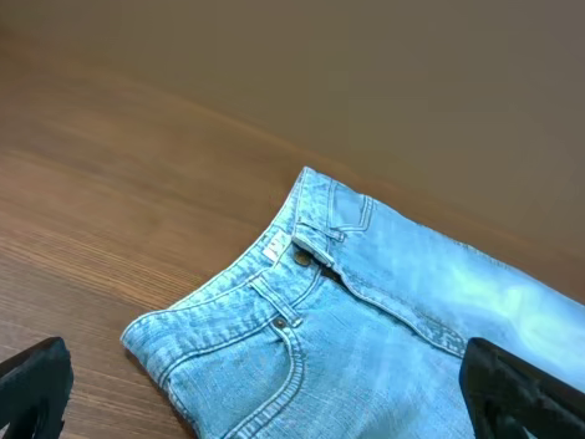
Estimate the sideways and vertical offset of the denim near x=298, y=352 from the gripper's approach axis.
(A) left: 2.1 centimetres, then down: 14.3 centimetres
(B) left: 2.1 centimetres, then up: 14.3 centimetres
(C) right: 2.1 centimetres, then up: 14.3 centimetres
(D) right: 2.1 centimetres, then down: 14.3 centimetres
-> D
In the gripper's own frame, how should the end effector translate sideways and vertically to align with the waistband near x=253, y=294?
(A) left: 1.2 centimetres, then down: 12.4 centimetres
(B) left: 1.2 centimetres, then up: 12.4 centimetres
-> A
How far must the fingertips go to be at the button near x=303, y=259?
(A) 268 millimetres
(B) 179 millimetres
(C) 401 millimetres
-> A
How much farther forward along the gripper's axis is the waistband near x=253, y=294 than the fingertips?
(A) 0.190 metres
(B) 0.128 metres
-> A
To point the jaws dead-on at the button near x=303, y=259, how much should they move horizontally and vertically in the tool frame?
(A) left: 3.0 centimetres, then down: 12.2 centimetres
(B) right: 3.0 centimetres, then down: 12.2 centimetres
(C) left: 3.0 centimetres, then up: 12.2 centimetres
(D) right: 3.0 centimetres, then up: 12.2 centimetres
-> B
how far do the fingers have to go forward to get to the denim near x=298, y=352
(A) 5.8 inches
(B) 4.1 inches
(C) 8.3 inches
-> A
